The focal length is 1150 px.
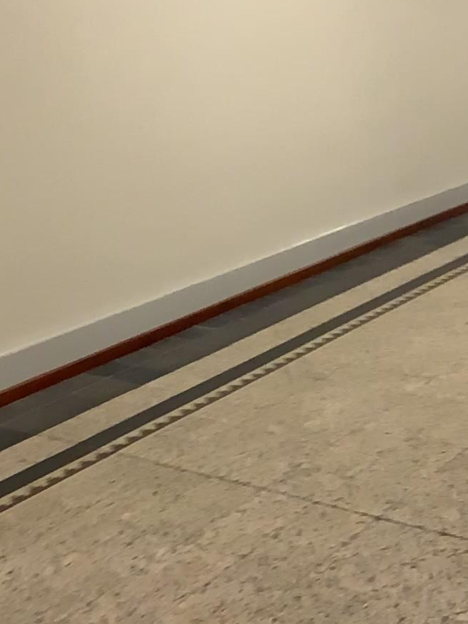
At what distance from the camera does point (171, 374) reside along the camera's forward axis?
4830 millimetres

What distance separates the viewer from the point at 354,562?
10.5 feet

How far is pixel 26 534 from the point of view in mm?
3473

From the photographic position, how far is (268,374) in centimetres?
478

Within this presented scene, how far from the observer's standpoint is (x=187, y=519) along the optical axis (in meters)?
3.52

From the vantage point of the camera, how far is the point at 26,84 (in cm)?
462

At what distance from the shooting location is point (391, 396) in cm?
444

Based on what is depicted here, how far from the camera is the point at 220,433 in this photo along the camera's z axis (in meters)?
4.17

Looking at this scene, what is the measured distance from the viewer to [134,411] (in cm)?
442
